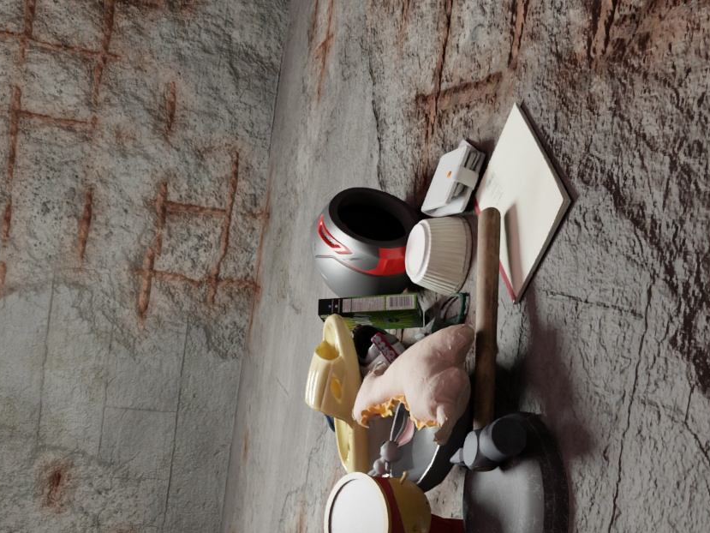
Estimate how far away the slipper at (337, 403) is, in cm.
116.8
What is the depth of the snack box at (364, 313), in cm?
119.1
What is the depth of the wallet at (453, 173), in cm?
109.7
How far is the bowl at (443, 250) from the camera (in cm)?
111.1
